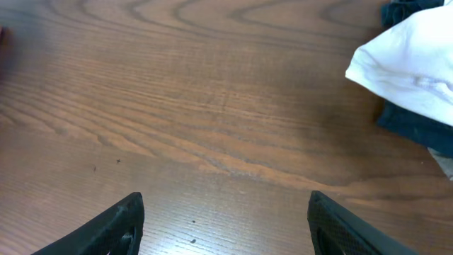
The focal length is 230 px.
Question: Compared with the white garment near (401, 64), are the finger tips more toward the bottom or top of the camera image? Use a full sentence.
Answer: The finger tips are closer to the bottom edge than the white garment near (401, 64).

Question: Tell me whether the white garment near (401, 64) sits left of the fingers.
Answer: no

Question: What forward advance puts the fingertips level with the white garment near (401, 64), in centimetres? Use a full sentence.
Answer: In the gripper's forward direction, the gap from the tips to the white garment near (401, 64) measures 16.4 centimetres.

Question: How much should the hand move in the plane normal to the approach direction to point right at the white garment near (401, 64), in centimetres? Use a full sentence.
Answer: Aligning the claw with the white garment near (401, 64) in the gripper's own frame takes 17.8 centimetres right and 3.2 centimetres up.

